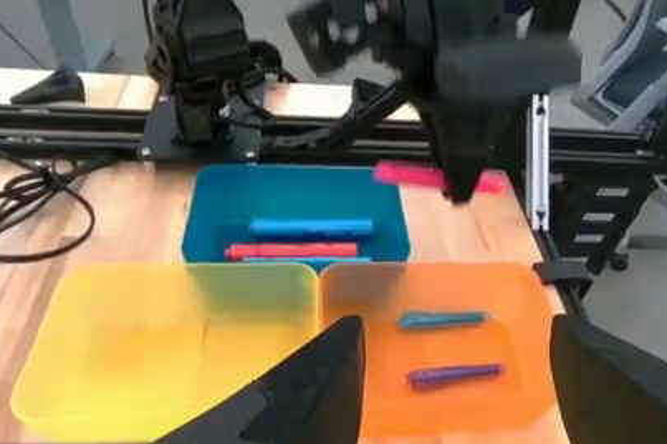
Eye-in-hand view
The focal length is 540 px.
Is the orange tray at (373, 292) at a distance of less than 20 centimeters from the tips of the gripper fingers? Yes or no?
no
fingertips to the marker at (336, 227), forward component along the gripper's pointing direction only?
0.408 meters along the approach axis.
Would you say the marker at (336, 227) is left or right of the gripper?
Going by the photo, left.
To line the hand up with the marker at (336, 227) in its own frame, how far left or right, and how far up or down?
Aligning the claw with the marker at (336, 227) in gripper coordinates takes 0.087 meters left and 0.104 meters down.
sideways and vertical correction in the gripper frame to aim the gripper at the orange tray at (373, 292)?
Move the gripper 0.046 meters left and 0.135 meters down.
